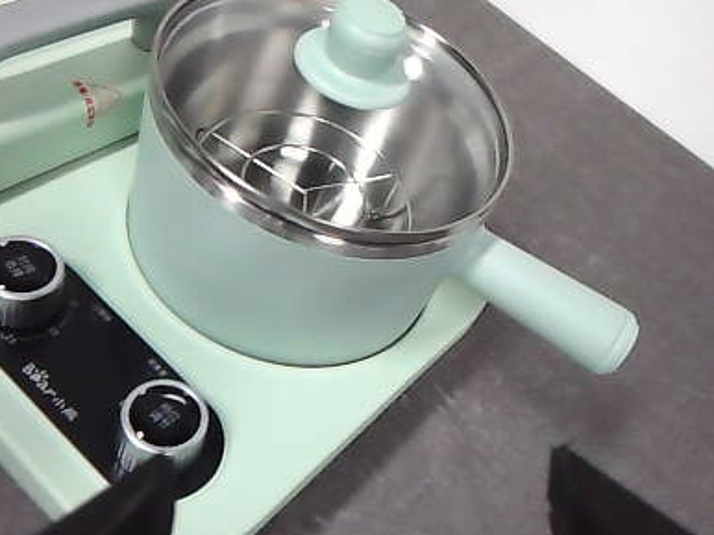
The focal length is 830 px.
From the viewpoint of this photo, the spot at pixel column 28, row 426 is 12 in away.
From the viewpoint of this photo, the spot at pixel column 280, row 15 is 15 in away.
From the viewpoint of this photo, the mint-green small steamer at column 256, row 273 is 13 in away.
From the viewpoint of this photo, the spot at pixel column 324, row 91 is 13 in away.
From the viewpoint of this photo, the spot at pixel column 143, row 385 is 13 in away.
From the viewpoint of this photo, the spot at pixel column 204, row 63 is 15 in away.
